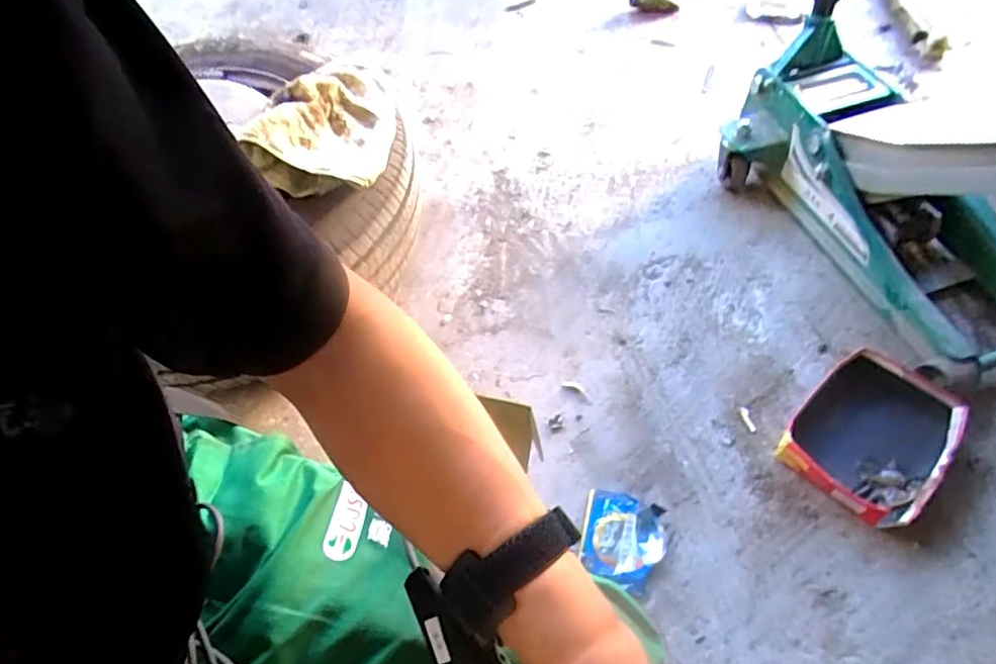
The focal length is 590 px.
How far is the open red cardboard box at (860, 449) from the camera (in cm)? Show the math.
Opposite edges: (811, 392), (942, 483)
Real size ≈ 20.7 cm
Size in pixels = √((942 - 811)² + (483 - 392)²) = 160 px
Depth = focal length × real size / size in pixels = 590 × 20.7 / 160 = 76.3 cm
